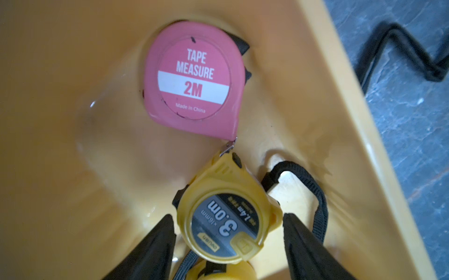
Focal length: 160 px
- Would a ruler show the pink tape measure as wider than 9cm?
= No
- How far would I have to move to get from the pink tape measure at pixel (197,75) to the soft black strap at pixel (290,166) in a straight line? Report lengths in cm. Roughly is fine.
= 9
